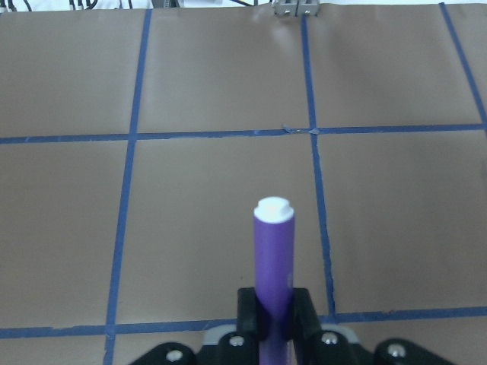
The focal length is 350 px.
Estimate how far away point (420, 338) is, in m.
0.384
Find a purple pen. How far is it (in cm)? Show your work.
Position in the image: (272, 213)
Endpoints: (256, 280), (292, 280)
Size in the image = 292 - 256 = 36 px
Actual size: about 1.5 cm
Depth = focal length * actual size / size in the image = 350 * 1.5 / 36 = 14.6 cm
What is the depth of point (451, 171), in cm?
47.4
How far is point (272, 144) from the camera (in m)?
0.489
